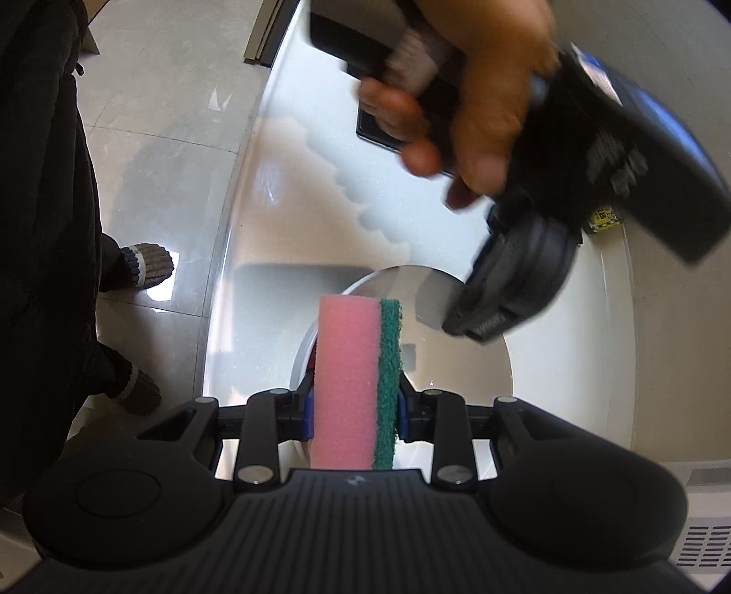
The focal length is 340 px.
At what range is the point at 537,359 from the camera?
358mm

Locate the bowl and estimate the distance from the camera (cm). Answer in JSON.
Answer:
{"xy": [457, 361], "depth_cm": 22.6}

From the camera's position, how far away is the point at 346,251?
0.27 metres

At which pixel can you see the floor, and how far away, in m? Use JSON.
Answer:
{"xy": [160, 160], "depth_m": 1.093}

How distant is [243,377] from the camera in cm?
21.5

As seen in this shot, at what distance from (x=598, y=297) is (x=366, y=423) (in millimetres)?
548

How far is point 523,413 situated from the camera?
7.8cm

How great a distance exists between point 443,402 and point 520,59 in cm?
10.1

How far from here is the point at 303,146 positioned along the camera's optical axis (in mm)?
268

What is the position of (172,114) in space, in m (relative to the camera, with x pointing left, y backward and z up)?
(0.774, -1.137, 0.760)

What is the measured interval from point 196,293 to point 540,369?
106.3 centimetres

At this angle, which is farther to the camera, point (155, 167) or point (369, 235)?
point (155, 167)

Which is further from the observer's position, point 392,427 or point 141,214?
point 141,214

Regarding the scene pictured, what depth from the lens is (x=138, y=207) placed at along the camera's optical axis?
1.03 meters

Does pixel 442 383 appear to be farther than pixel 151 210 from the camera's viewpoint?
No

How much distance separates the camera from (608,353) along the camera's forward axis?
0.46 meters

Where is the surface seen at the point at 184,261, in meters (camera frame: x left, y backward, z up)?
(0.599, -1.085, 0.115)

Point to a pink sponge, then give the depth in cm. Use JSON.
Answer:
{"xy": [345, 384], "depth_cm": 11.2}

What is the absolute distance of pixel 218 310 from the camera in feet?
0.71

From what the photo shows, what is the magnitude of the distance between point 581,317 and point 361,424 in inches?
18.36
